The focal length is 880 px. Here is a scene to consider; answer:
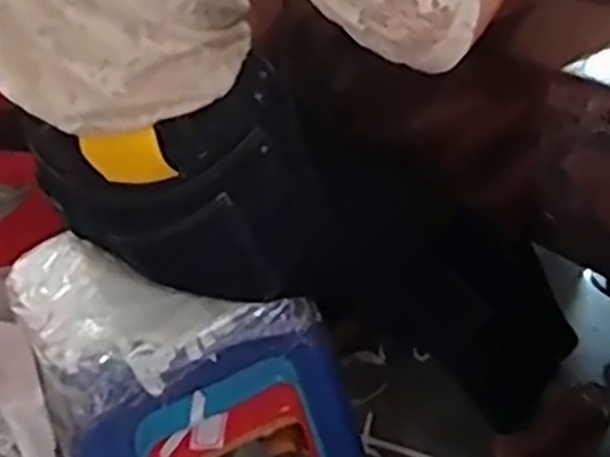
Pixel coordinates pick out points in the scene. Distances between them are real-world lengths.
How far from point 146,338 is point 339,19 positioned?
357 mm

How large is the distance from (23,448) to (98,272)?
58.5 centimetres

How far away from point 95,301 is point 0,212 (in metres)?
1.240

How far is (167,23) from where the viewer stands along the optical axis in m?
0.695

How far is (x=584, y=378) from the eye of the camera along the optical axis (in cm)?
143.2

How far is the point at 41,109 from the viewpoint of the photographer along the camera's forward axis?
0.774 metres

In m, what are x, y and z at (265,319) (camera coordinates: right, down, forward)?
(-0.038, 0.087, 0.860)

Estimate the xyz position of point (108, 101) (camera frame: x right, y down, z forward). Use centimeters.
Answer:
(-16.2, -10.5, 72.2)

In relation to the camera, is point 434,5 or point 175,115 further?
point 175,115

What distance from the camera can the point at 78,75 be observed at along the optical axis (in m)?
0.725

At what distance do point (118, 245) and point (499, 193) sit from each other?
0.376m

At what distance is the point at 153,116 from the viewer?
2.416 feet

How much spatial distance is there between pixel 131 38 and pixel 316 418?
45.7cm

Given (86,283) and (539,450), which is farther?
(539,450)

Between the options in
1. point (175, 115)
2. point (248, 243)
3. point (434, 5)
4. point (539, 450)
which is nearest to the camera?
point (434, 5)

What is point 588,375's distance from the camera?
4.694 ft

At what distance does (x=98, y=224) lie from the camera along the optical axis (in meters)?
0.877

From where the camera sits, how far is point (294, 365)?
35.78 inches

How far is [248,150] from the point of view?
79.6 centimetres

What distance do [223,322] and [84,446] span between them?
0.556 ft

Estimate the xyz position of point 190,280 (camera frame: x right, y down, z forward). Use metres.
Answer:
(-0.112, 0.051, 0.870)

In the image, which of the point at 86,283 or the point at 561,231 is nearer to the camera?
the point at 561,231

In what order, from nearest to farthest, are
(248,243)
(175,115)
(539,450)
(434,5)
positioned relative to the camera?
(434,5), (175,115), (248,243), (539,450)
